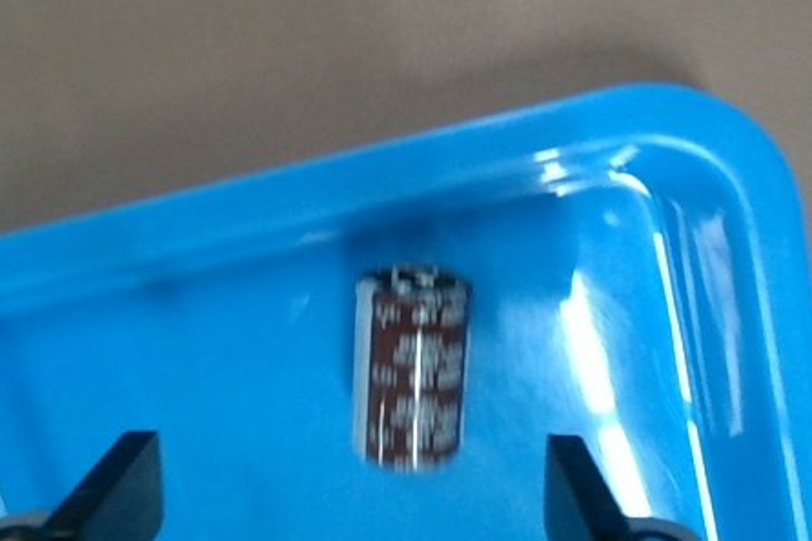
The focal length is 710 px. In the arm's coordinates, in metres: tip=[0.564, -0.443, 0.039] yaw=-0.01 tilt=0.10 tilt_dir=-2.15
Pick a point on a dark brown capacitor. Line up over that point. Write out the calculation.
Dark brown capacitor: pixel (414, 367)
Spot straight below the gripper: (360, 440)
Gap right in the picture: about 0.014 m
Gap up in the picture: about 0.022 m
Picture right, in the arm's axes = (cos(yaw), sin(yaw)) = (cos(-0.01), sin(-0.01)) = (1.000, -0.010)
Picture up, in the arm's axes = (-sin(yaw), cos(yaw)) = (0.010, 1.000)
Move = gap right * picture right + gap up * picture up = 0.014 * (1.000, -0.010) + 0.022 * (0.010, 1.000) = (0.014, 0.022) m
Goal = tip + move = (0.564, -0.443) + (0.014, 0.022) = (0.578, -0.421) m
Length of the move = sqrt(0.014^2 + 0.022^2) = 0.026 m
Lined up to begin with (within 0.02 m)? 0.026 >= 0.02, so no
